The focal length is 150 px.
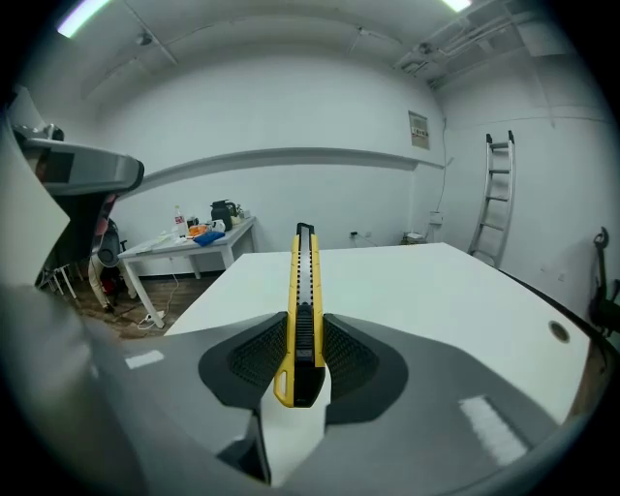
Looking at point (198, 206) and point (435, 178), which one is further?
point (435, 178)

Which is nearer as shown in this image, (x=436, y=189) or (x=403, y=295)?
(x=403, y=295)

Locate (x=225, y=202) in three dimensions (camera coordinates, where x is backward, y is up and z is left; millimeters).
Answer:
(-957, 311, 618)

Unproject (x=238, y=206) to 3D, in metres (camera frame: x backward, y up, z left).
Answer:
(-1.283, 0.368, 0.676)

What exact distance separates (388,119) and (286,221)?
190.3cm

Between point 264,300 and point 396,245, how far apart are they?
2.277 meters

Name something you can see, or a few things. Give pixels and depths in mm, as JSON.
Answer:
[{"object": "utility knife", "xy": [301, 310], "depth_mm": 107}]

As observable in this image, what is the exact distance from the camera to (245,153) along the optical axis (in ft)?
4.528

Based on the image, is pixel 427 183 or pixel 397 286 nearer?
pixel 397 286

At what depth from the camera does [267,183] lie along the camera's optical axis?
157.7 centimetres

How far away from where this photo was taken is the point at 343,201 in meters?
1.761

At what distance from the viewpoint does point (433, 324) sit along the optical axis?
0.198 meters

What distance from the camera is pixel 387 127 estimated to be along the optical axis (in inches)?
56.89

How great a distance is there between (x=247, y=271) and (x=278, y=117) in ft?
5.616

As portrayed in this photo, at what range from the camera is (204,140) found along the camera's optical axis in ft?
4.005

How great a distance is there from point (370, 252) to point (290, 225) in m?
1.376

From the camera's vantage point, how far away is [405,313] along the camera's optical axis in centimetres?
23.4

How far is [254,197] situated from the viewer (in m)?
1.600
